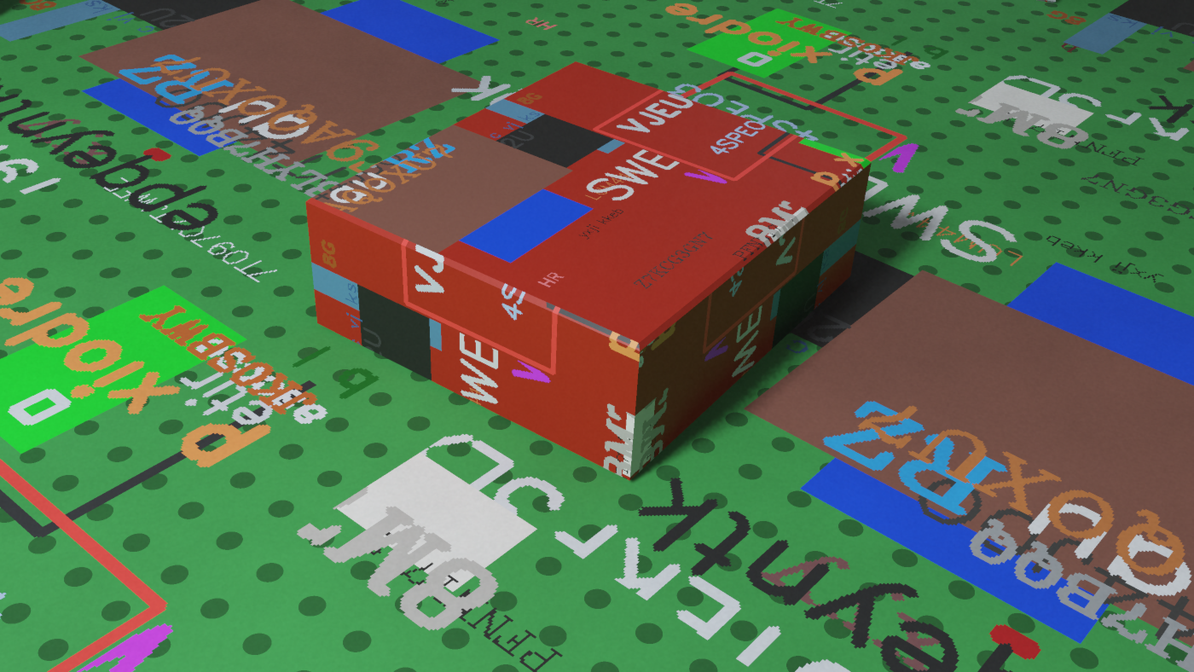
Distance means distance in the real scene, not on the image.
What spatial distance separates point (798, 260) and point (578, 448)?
58mm

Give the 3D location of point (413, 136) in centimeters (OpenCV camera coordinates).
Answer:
(-4.5, -4.9, 31.9)

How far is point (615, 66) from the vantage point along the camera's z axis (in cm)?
35.8

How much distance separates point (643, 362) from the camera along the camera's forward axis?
0.673 ft

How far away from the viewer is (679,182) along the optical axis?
0.247m

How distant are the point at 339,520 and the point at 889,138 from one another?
185 millimetres

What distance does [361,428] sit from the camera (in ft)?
0.746

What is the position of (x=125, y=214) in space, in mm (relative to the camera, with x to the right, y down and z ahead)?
(-102, -26, 283)

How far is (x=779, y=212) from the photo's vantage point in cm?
23.9

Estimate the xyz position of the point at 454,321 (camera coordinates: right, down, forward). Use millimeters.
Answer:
(-25, -2, 226)

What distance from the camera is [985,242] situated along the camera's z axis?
0.289m

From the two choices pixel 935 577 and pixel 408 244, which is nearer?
pixel 935 577

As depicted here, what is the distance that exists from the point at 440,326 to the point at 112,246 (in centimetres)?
8.7

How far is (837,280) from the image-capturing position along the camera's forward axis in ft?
0.881

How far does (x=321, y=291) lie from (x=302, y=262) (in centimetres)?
2.7

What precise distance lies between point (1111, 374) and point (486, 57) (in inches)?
7.44

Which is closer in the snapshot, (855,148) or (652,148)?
(652,148)

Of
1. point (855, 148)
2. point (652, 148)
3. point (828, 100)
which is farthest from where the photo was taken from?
point (828, 100)

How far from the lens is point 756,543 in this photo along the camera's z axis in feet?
0.684

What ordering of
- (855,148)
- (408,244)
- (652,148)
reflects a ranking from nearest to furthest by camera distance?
(408,244) < (652,148) < (855,148)

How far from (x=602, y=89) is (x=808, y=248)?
6.2cm

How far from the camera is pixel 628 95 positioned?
0.909 feet
